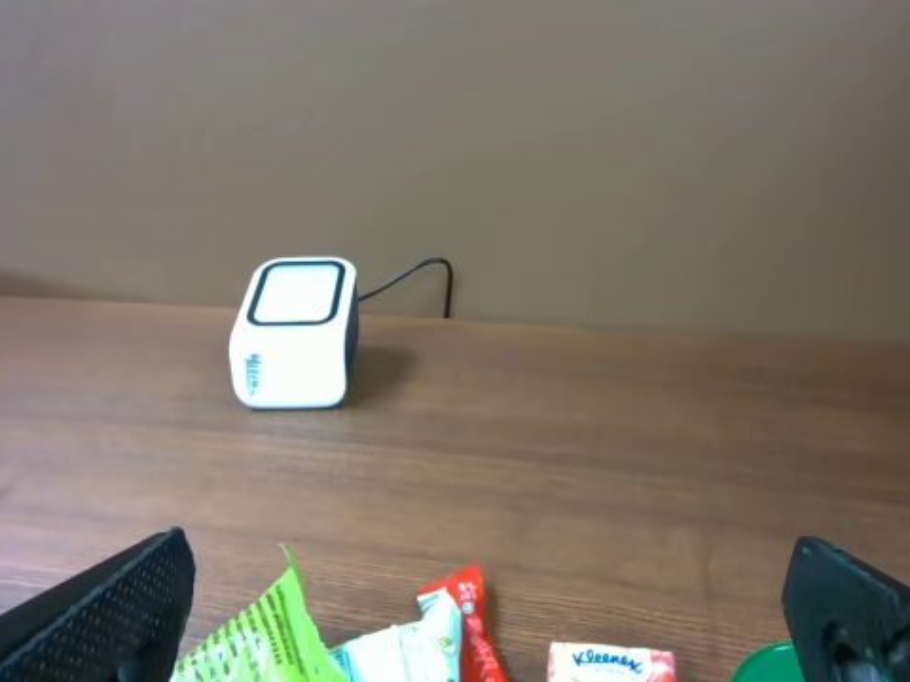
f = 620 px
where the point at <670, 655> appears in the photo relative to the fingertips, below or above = below
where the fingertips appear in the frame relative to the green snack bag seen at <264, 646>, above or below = above
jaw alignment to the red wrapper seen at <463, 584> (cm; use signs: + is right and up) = -1.4, -16.5
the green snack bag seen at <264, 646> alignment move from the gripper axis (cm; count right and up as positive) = -9.3, -14.8
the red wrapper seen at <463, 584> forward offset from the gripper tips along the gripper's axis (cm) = 15.4
